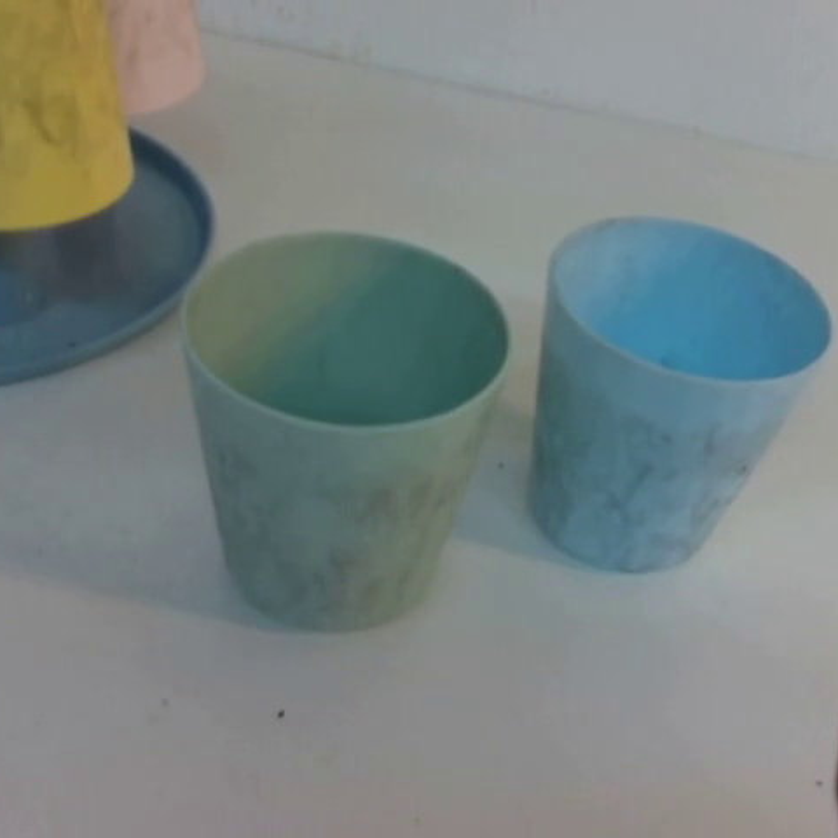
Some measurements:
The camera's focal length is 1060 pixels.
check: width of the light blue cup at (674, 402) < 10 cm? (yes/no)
yes
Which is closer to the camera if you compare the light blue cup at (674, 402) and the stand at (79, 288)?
The light blue cup, it seems.
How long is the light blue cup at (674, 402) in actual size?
It comes to about 10.6 cm.
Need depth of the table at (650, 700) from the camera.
Roughly 29.6 cm.
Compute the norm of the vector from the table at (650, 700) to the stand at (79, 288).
Around 24.6 cm.
